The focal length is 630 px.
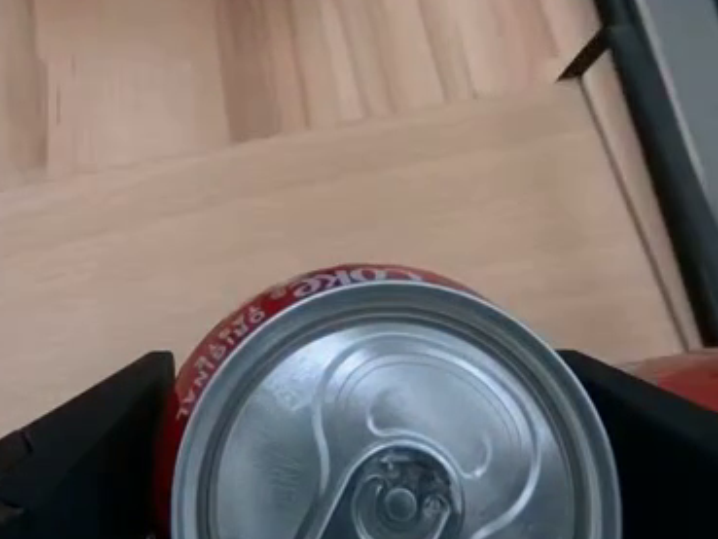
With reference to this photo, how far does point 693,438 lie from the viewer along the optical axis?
75mm

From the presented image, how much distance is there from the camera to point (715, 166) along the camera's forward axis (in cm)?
149.8

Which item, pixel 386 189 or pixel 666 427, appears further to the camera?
pixel 386 189

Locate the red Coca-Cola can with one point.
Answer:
(384, 438)

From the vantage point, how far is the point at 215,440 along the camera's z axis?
0.074m

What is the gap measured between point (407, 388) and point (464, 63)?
398 millimetres

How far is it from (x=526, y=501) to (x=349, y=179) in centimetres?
17.8

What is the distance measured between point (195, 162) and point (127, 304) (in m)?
0.058

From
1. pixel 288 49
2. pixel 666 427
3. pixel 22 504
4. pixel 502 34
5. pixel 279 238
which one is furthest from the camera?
pixel 502 34

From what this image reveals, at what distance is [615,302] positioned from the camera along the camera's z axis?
24.8cm

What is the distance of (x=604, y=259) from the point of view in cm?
25.2

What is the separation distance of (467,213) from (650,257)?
75 mm

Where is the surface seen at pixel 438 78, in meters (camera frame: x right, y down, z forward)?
(0.053, -0.128, 0.431)

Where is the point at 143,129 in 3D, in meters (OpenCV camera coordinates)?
(-0.133, -0.086, 0.380)

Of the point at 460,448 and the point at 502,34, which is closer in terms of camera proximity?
the point at 460,448

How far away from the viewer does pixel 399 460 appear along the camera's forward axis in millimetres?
74

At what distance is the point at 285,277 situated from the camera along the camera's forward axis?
0.227 m

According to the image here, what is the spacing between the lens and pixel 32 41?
38.0 cm
